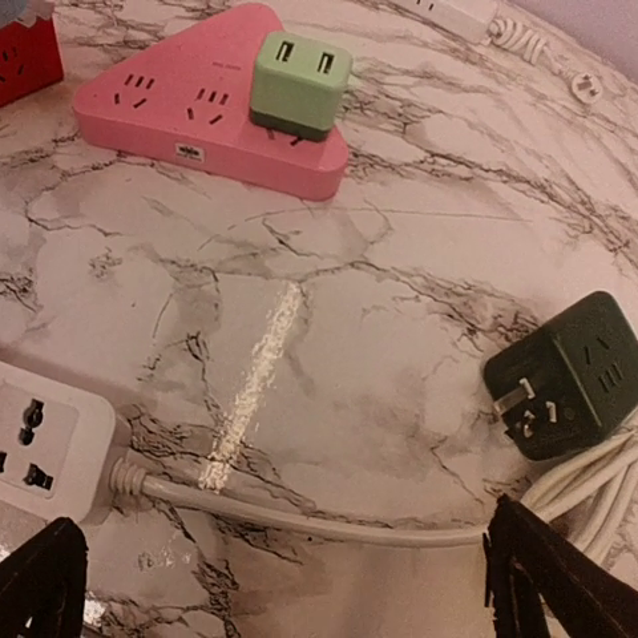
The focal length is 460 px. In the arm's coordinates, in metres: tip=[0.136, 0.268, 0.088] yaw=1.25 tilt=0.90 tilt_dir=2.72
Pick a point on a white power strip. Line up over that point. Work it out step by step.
White power strip: at (40, 441)
Spot straight below the gripper: (253, 536)
Offset right in the picture ≈ -0.078 m
Offset up in the picture ≈ 0.029 m
Picture right, in the arm's axes = (cos(yaw), sin(yaw)) = (cos(1.25), sin(1.25)) = (0.315, 0.949)
Picture up, in the arm's axes = (-sin(yaw), cos(yaw)) = (-0.949, 0.315)
Move = offset right × picture right + offset up × picture up = -0.078 × (0.315, 0.949) + 0.029 × (-0.949, 0.315) = (-0.052, -0.065) m
Target = tip + move = (0.136, 0.268) + (-0.052, -0.065) = (0.084, 0.203) m
Length of the move = √((-0.052)² + (-0.065)²) = 0.083 m
Lined up to begin with (within 0.02 m)? 0.083 ≥ 0.02, so no
